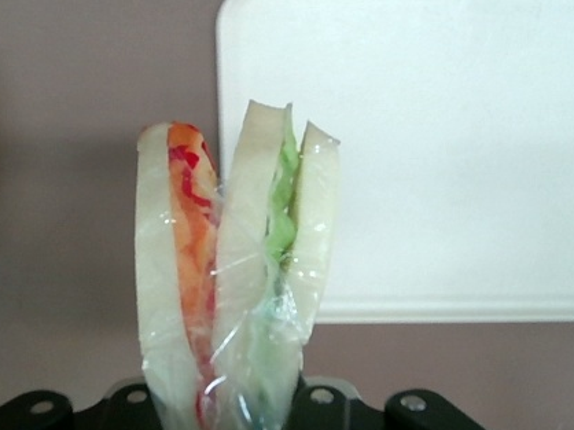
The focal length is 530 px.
Q: please estimate depth for the plastic-wrapped sandwich @ (235,257)
Measure in m. Number only.
A: 0.123
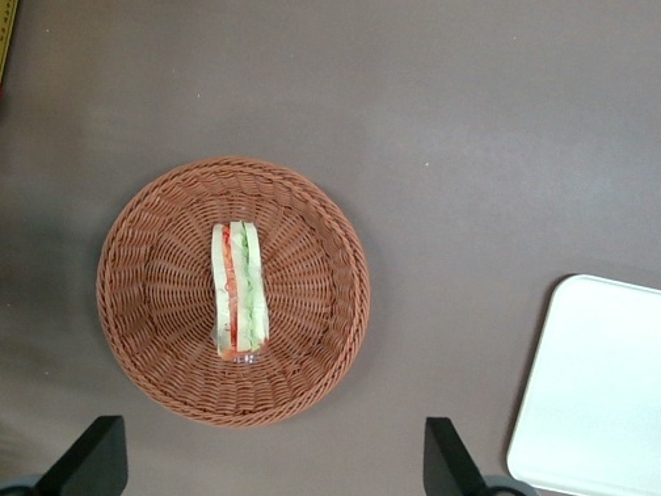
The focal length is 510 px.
Q: please estimate depth for the sandwich @ (239,290)
Measure in m. Number only.
A: 0.503
